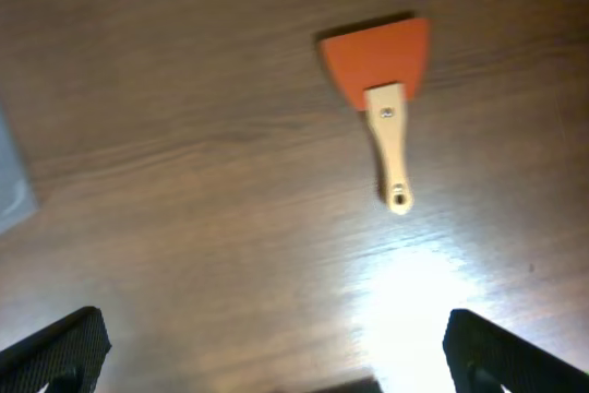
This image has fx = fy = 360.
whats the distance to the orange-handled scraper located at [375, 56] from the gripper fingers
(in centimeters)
30.2 cm.
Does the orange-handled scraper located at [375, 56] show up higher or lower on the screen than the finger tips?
Higher.
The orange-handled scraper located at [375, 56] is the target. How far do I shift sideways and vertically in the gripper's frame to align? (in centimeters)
9.5 cm to the right, 5.3 cm up.
